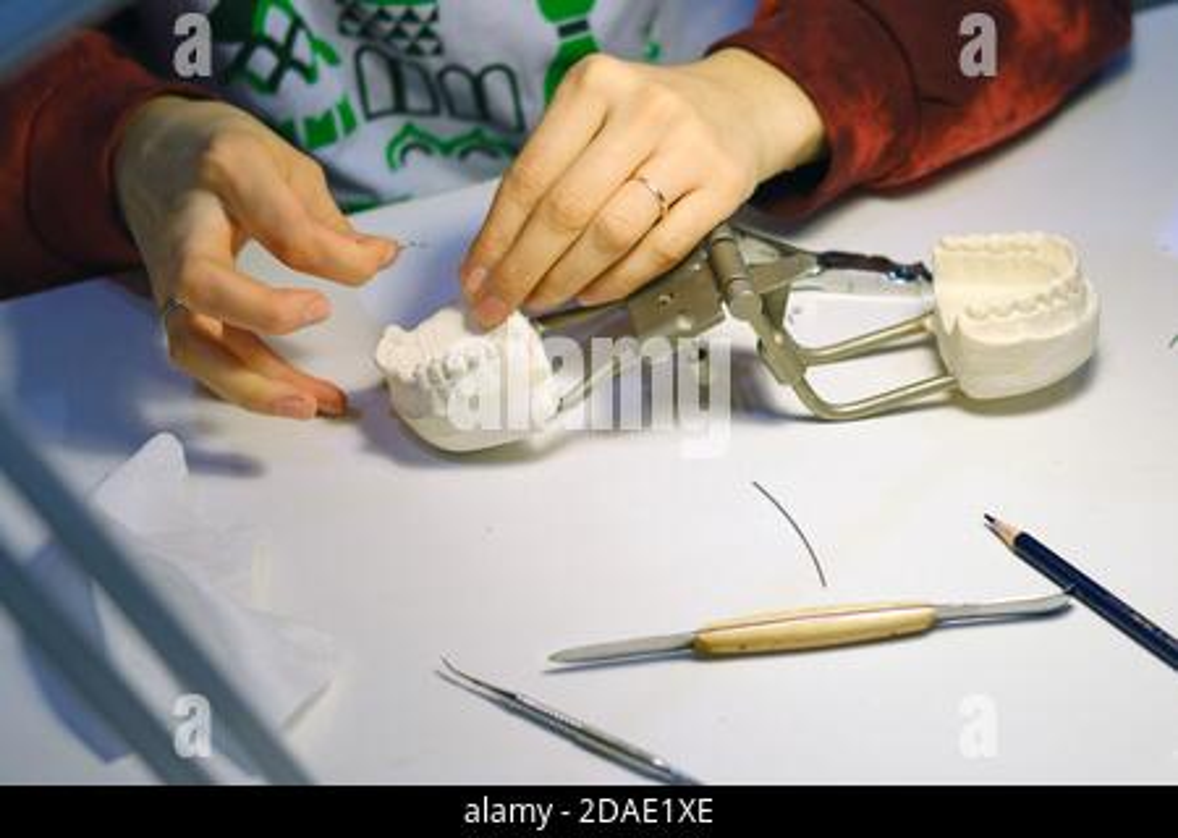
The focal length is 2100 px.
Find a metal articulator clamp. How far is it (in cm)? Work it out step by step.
Position in the image: (760, 302)
Opposite edges: (540, 318), (928, 333)
Apparent size = √((928 - 540)² + (333 - 318)²) = 388 px
Real size ≈ 13.9 cm
Depth = focal length × real size / apparent size = 2100 × 13.9 / 388 = 75.2 cm
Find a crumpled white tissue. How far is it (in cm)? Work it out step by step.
Position in the image: (192, 595)
Opposite edges: (98, 488), (289, 721)
Apparent size = √((289 - 98)² + (721 - 488)²) = 301 px
Real size ≈ 10.0 cm
Depth = focal length × real size / apparent size = 2100 × 10.0 / 301 = 69.8 cm
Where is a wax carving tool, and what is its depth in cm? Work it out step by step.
Position in the image: (812, 627)
Opposite edges: (551, 658), (1064, 601)
Apparent size = √((1064 - 551)² + (658 - 601)²) = 516 px
Real size ≈ 16.8 cm
Depth = focal length × real size / apparent size = 2100 × 16.8 / 516 = 68.4 cm
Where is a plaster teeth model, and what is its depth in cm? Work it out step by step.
Position in the image: (469, 381)
Opposite edges: (378, 360), (558, 399)
Apparent size = √((558 - 378)² + (399 - 360)²) = 184 px
Real size ≈ 6.5 cm
Depth = focal length × real size / apparent size = 2100 × 6.5 / 184 = 74.2 cm
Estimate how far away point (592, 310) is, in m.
0.775
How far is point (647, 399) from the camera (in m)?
0.783
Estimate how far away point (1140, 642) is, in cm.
67.8
